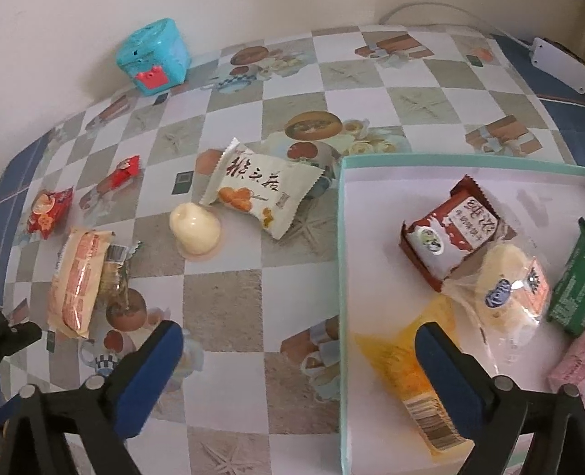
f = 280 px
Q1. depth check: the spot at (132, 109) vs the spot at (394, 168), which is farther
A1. The spot at (132, 109) is deeper.

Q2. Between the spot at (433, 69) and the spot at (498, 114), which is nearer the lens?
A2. The spot at (498, 114), by the look of it.

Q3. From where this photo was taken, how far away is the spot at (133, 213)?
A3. Its depth is about 256 millimetres.

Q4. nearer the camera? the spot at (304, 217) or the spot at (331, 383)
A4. The spot at (331, 383), it seems.

